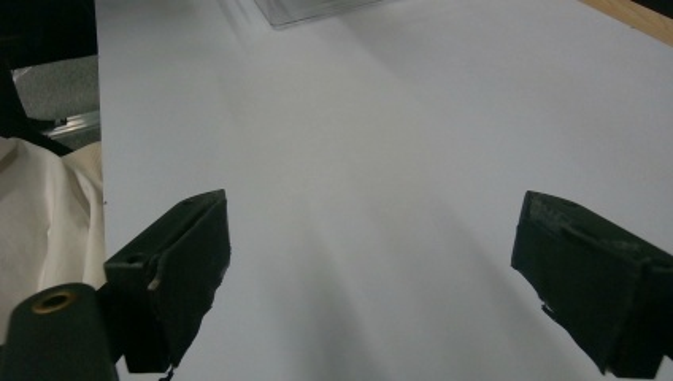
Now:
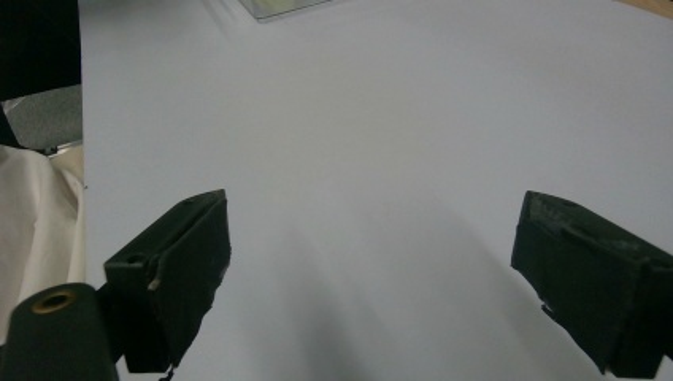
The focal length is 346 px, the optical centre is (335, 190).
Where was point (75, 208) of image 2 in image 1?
[87, 214]
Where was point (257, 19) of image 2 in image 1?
[273, 26]
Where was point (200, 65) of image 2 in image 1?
[214, 74]
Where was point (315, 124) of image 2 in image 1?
[324, 152]
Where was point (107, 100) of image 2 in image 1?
[120, 107]
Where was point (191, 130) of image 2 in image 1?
[202, 148]
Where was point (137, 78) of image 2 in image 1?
[150, 84]
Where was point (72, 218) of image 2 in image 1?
[84, 225]
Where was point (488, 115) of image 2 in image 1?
[496, 155]
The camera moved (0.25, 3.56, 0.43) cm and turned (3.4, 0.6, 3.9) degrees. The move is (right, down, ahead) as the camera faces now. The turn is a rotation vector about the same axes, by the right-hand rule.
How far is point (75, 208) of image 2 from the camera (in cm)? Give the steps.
In image 1: (87, 214)
Lens distortion: small
Without the rotation = (87, 214) rotated by (-3.4, -0.6, -3.9) degrees = (83, 252)
Shift in y = 252 - 208 = 44 px
Pixels from centre = 252 - 190 = 62 px
Depth = (focal length * move down - pixels from centre * move ahead) / shift = (346 * 3.56 - 62 * 0.43) / 44 = (1231.76 - 26.66) / 44 = 1205.1 / 44 = 27.4 cm
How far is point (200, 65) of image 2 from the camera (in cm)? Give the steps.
In image 1: (214, 74)
Lens distortion: small
Without the rotation = (214, 74) rotated by (-3.4, -0.6, -3.9) degrees = (205, 104)
Shift in y = 104 - 65 = 39 px
Pixels from centre = 104 - 190 = -86 px
Depth = (focal length * move down - pixels from centre * move ahead) / shift = (346 * 3.56 - (-86) * 0.43) / 39 = (1231.76 - (-36.98)) / 39 = 1268.74 / 39 = 32.5 cm
